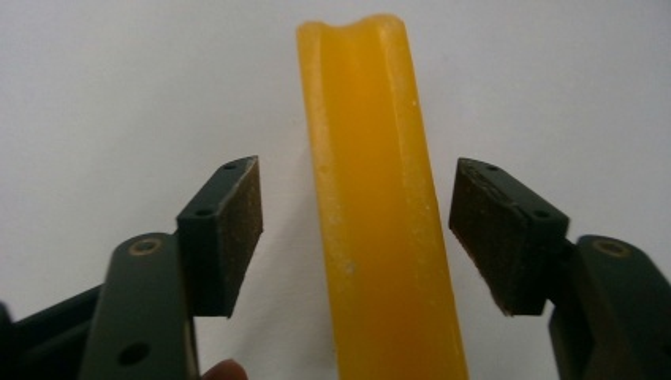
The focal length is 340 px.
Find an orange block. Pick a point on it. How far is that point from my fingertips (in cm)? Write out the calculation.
Where the fingertips would meet: pixel (350, 175), depth: about 10.8 cm
Orange block: pixel (377, 214), depth: about 8.5 cm
Ahead = object depth - fingertip depth = 8.5 - 10.8 = -2.3 cm
Right of the fingertips: about 0.6 cm
Down from the fingertips: about 1.1 cm
Total distance = sqrt(ahead^2 + right^2 + down^2) = sqrt((-2.3)^2 + 0.6^2 + 1.1^2) = 2.6 cm
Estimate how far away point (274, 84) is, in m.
0.16
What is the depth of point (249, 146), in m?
0.15
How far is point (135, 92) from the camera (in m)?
0.15
